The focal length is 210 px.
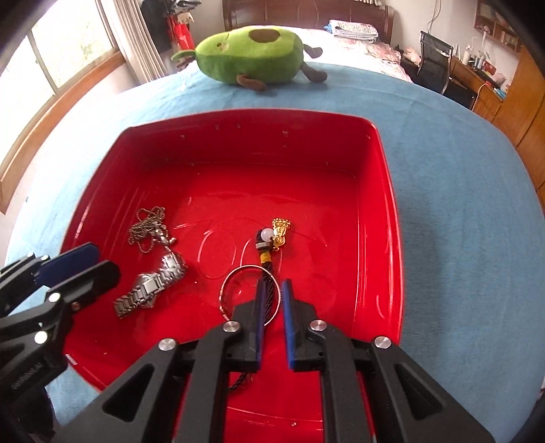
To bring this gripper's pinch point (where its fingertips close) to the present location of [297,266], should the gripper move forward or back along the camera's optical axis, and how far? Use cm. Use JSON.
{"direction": "forward", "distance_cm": 3.4}

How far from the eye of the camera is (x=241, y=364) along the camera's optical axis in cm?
6.5

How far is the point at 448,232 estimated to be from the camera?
15.8 centimetres

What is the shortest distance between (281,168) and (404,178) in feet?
0.438

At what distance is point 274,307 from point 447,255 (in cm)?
17.2

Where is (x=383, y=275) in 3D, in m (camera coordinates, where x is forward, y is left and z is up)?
(0.109, -0.065, -0.025)

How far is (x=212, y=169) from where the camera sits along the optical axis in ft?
0.693

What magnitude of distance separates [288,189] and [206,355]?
0.161m

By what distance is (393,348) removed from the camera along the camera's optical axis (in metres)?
0.060

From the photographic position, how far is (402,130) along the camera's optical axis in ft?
0.722

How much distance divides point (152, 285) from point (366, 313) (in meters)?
0.169

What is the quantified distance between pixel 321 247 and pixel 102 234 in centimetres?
21.7

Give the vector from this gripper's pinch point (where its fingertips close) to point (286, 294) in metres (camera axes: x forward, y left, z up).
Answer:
(-0.023, -0.006, 0.004)

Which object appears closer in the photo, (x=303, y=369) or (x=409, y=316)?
(x=303, y=369)

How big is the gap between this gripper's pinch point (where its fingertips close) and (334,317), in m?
0.055

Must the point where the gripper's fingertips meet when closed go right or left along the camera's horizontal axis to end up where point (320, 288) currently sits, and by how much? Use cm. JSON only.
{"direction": "right", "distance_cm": 3.6}

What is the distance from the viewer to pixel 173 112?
278 millimetres

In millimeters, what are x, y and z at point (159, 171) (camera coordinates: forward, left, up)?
(218, 136, 73)

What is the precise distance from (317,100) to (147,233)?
0.917 ft

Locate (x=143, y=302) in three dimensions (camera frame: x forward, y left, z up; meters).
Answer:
(0.151, 0.113, -0.061)

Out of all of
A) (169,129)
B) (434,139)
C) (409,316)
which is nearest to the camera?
(409,316)

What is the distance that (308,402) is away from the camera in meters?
0.117

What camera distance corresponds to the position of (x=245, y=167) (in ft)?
0.679

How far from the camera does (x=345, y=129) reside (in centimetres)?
14.6

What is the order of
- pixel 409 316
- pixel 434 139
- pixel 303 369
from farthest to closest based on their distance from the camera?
pixel 434 139 → pixel 409 316 → pixel 303 369

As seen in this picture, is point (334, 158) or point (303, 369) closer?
point (303, 369)
